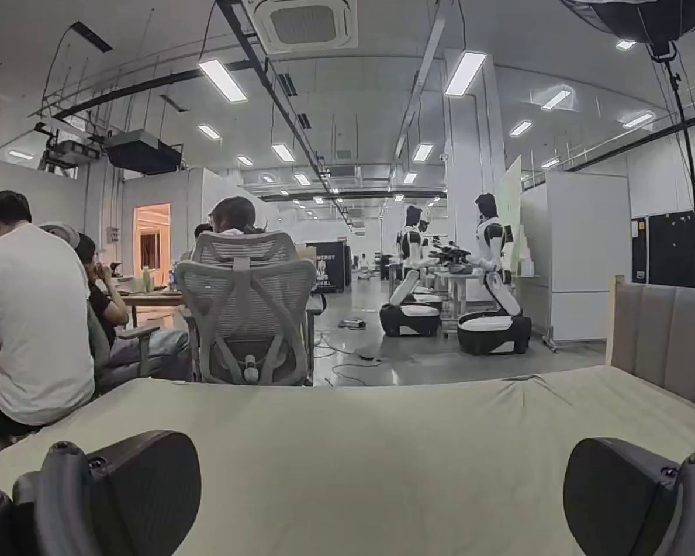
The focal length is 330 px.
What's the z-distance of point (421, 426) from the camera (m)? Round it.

~0.82 m

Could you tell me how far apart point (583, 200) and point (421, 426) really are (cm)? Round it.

~302 cm

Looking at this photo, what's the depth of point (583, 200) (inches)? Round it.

~105 in

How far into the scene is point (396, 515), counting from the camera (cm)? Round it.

~49 cm

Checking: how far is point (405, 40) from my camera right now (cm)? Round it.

~501 cm

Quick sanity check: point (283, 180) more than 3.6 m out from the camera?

Yep

